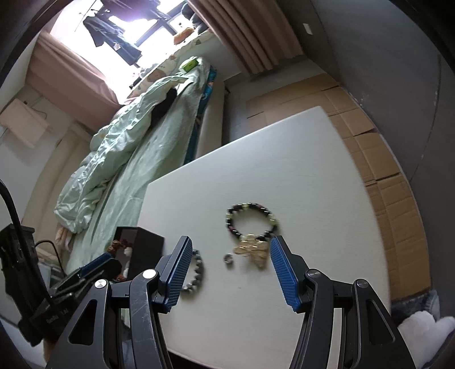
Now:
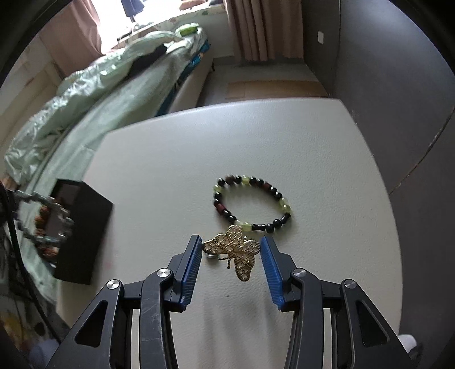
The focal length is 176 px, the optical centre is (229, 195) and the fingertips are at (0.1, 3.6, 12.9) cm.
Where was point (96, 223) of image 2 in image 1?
[153, 255]
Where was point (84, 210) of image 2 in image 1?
[142, 246]
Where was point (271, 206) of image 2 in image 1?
[264, 221]
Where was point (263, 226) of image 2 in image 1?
[261, 236]
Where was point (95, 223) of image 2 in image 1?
[152, 255]
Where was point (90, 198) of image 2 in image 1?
[145, 237]
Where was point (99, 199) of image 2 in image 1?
[152, 237]
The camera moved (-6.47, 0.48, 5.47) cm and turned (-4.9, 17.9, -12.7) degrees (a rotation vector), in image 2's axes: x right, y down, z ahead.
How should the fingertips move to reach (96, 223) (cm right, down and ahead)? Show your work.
Match in image 1: (153, 255)
Lens distortion: too large to triangulate
Depth by eye ≈ 16.2 cm
Right of the camera ≈ -15.8 cm
Down from the camera ≈ 3.3 cm
Offset = (right, down, depth) − fingertips = (-15.8, 3.3, 16.2) − (0.1, 3.6, 12.9) = (-15.9, -0.3, 3.3) cm
If I closed now, would that point be between the fingertips? no
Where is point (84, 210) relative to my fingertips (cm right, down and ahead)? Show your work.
Match in image 1: (142, 246)
Lens distortion: too large to triangulate
Depth by eye ≈ 14.4 cm
Right of the camera ≈ -16.1 cm
Down from the camera ≈ 1.6 cm
Offset = (right, down, depth) − fingertips = (-16.1, 1.6, 14.4) − (0.1, 3.6, 12.9) = (-16.2, -2.0, 1.5) cm
If I closed now, would that point be between the fingertips? no
